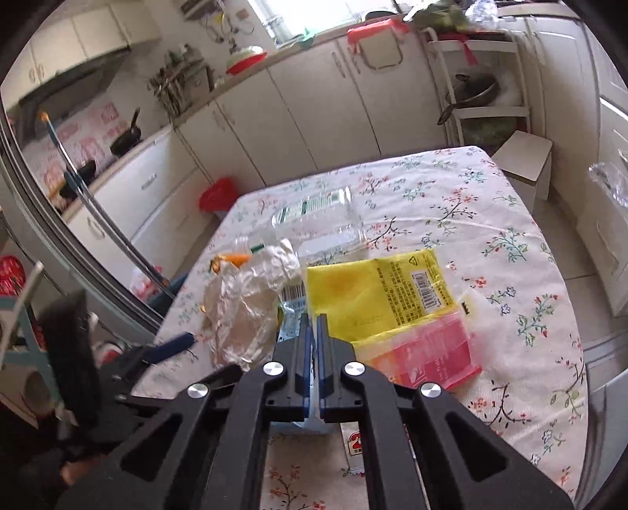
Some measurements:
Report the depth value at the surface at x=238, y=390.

Around 67 mm.

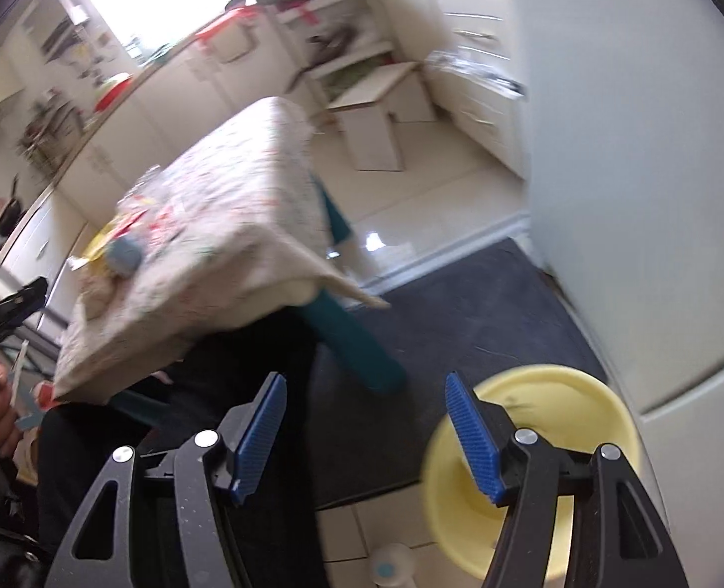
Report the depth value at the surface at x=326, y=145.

Around 1188 mm.

